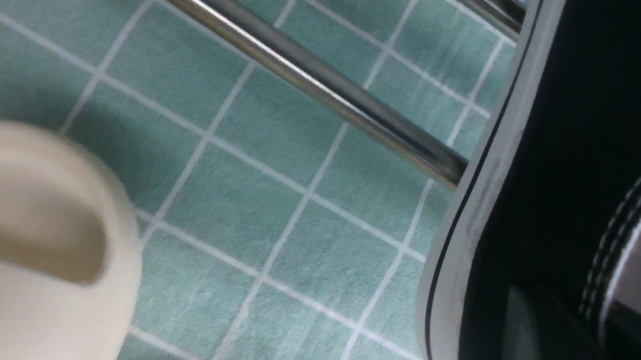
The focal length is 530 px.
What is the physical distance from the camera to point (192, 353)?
0.683 feet

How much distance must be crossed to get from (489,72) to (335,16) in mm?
80

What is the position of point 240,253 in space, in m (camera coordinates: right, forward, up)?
(-0.033, 0.218, -0.030)

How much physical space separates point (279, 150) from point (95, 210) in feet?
0.252

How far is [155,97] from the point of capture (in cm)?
21.9

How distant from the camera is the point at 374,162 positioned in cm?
23.8

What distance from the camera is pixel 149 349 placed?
8.05 inches

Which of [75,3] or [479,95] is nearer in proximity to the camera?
[75,3]

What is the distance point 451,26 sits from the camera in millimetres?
258

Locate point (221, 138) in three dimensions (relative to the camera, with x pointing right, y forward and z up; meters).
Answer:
(-0.041, 0.223, 0.018)

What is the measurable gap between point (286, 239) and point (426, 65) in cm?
10.6

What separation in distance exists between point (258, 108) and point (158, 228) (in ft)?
0.214

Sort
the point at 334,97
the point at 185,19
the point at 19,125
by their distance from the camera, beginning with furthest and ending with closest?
the point at 185,19
the point at 19,125
the point at 334,97

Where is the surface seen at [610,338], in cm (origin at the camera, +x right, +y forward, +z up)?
(5.1, 9.2, -2.8)

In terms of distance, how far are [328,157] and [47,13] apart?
0.415ft

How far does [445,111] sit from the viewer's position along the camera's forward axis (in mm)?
251

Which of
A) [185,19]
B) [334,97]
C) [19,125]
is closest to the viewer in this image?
[334,97]

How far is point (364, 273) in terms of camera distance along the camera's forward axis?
230 millimetres

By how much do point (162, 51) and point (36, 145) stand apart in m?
0.062

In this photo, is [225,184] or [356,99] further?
[225,184]

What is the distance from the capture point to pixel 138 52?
0.220m

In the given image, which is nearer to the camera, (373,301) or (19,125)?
(19,125)

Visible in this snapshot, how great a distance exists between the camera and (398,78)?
247 millimetres
